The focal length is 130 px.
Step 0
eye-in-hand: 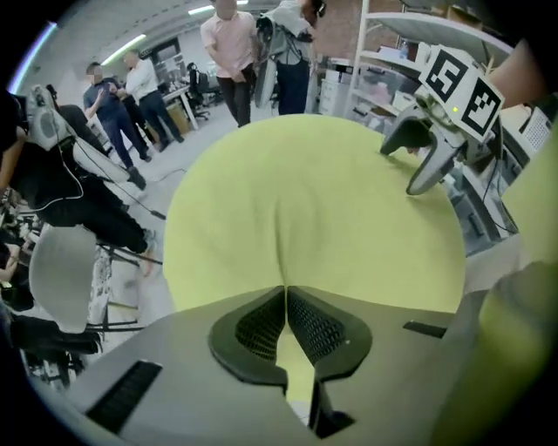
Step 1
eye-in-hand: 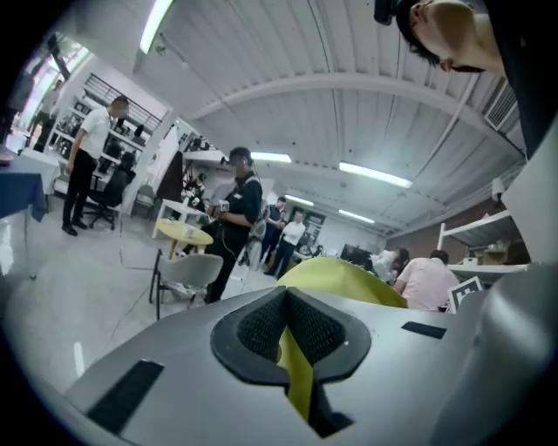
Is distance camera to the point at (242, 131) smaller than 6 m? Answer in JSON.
{"result": true}
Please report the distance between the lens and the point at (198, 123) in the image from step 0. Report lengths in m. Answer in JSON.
{"result_m": 1.91}
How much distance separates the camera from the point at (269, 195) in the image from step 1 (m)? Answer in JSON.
{"result_m": 4.92}
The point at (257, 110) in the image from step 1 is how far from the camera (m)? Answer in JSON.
{"result_m": 1.96}
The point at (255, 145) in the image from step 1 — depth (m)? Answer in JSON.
{"result_m": 3.19}
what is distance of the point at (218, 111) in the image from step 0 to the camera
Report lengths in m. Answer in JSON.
{"result_m": 2.16}
